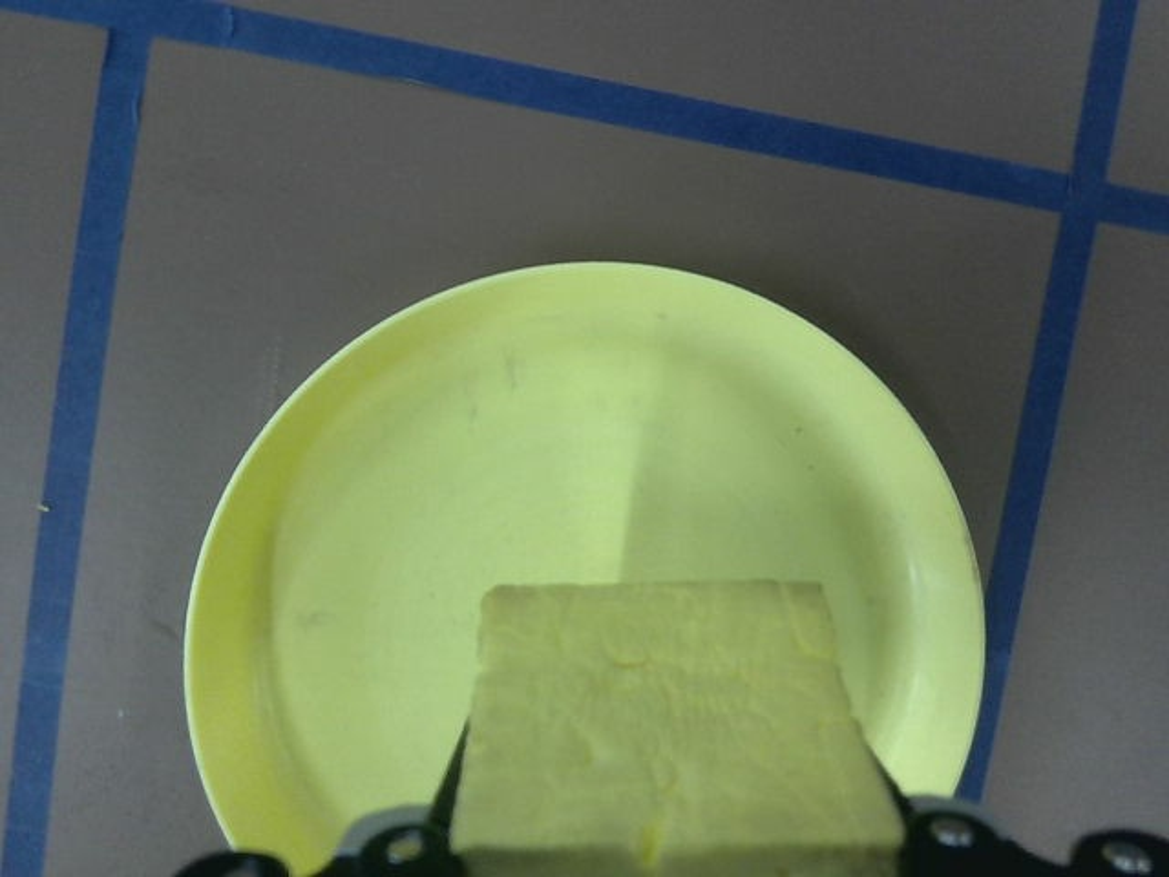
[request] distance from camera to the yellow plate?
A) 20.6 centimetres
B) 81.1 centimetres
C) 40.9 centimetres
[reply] A) 20.6 centimetres
